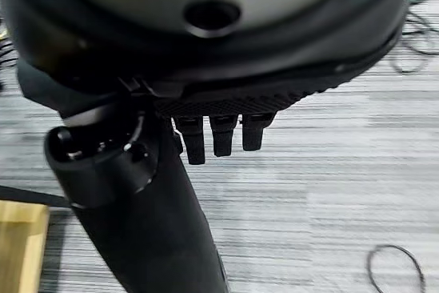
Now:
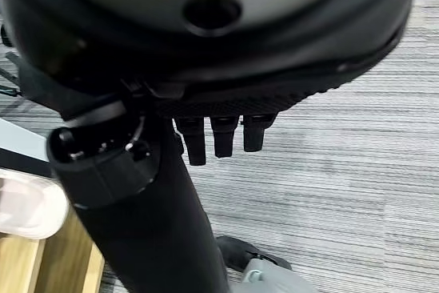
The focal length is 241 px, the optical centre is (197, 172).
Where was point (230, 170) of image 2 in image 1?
hidden
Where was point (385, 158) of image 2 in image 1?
[307, 151]
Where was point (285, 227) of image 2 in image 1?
[226, 222]
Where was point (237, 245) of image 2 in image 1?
hidden
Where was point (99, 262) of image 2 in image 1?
[33, 282]
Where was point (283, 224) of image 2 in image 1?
[224, 220]
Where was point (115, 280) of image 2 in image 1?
out of view
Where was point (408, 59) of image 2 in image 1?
hidden
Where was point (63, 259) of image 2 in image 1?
out of view
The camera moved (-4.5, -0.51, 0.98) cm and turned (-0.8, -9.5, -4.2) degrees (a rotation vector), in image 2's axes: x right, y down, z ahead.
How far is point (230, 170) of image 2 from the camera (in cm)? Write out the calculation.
Match in image 1: hidden, so can't triangulate
Estimated depth ~ 58.5 cm
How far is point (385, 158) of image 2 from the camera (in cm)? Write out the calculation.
Match in image 1: (307, 151)
Lens distortion: small
With the camera's turn undone = (307, 151) rotated by (0.8, 9.5, 4.2) degrees = (361, 156)
Disparity in x = 361 - 385 = -24 px
Pixels from centre = 361 - 197 = 164 px
Depth = (focal length * move right - pixels from centre * move ahead) / disparity = (241 * (-4.5) - 164 * 0.98) / (-24) = (-1084.5 - 160.72) / (-24) = -1245.22 / (-24) = 51.9 cm
